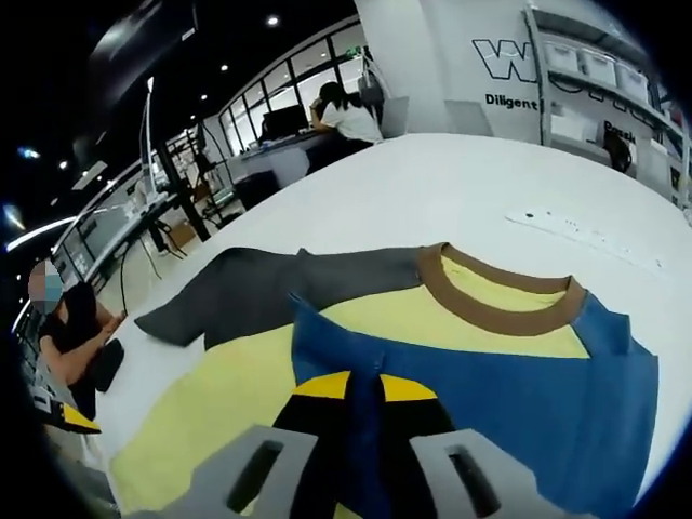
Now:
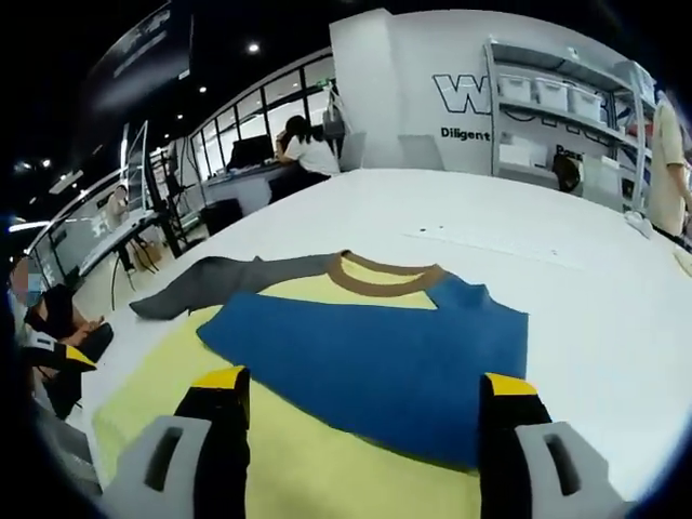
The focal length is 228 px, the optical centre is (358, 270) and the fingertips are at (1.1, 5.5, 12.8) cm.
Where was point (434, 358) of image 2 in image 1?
[600, 444]
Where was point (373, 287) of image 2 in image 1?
[500, 315]
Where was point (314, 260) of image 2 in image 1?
[394, 257]
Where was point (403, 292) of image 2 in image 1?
[545, 328]
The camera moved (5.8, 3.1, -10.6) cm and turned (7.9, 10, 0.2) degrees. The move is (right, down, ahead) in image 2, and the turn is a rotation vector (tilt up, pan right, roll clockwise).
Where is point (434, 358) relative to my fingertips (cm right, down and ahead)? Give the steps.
Same point in image 1: (600, 444)
Lens distortion: too large to triangulate
Depth ≈ 15.8 cm
Right of the camera ≈ 5.8 cm
Down from the camera ≈ 6.7 cm
Offset = (right, down, depth) − fingertips = (5.8, 6.7, 15.8) − (1.1, 5.5, 12.8) = (4.7, 1.2, 3.0) cm
Would closing now pinch that exact spot? no
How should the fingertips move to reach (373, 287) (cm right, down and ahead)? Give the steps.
Same point in image 1: (500, 315)
Lens distortion: too large to triangulate
Depth ≈ 24.3 cm
Right of the camera = (x − centre x) × depth ÷ focal length = (373 − 358) × 24.3 ÷ 228 = 1.6 cm
Down from the camera = (y − centre y) × depth ÷ focal length = (287 − 270) × 24.3 ÷ 228 = 1.8 cm
Offset = (right, down, depth) − fingertips = (1.6, 1.8, 24.3) − (1.1, 5.5, 12.8) = (0.5, -3.7, 11.5) cm
Would closing now pinch that exact spot? no
